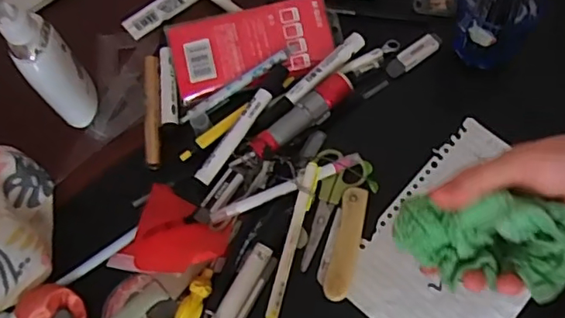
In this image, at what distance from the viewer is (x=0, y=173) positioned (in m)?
0.45

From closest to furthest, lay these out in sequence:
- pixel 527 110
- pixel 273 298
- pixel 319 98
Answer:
pixel 273 298
pixel 319 98
pixel 527 110

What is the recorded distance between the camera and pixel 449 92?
0.60 m

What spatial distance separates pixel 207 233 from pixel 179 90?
155 mm

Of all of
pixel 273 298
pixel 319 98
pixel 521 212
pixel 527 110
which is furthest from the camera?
pixel 527 110

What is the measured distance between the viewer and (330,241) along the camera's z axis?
497mm

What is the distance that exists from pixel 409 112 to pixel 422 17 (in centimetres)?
10.4

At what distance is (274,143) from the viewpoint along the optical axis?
520mm

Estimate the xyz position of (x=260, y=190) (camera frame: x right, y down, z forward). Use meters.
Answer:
(-0.020, 0.029, 0.520)

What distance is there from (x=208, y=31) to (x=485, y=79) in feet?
0.97

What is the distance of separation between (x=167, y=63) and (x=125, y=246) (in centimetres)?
18.6

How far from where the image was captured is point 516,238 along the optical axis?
13.71 inches

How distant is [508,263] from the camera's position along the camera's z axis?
35.4cm

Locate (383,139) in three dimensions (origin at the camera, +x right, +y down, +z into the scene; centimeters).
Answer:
(11.7, -2.2, 64.4)

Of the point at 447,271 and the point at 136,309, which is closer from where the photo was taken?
the point at 447,271

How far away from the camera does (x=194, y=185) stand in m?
0.53

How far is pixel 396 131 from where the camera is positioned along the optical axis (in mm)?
637

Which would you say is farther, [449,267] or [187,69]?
[187,69]

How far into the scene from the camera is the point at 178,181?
21.06 inches

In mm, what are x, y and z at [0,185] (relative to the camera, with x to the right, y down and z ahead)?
(-221, 21, 452)

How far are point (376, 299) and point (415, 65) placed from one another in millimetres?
237

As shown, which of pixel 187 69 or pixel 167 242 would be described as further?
pixel 187 69

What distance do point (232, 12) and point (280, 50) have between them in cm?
7.7
